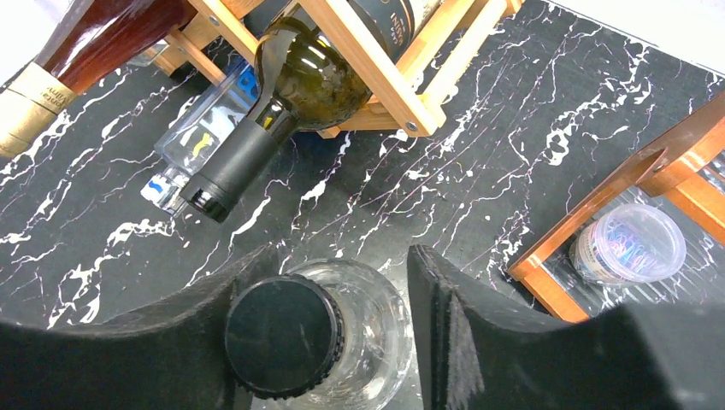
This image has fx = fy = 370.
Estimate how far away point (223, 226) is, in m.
0.361
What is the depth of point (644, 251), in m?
0.271
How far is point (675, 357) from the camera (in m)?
0.032
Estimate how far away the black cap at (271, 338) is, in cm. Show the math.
Physical span ~ 2.8 cm
Edges: (225, 346), (342, 327)
Span in the image = sqrt((342 - 225)**2 + (346 - 327)**2) = 119 px
Depth = focal length * physical span / span in the image = 370 * 2.8 / 119 = 8.7 cm
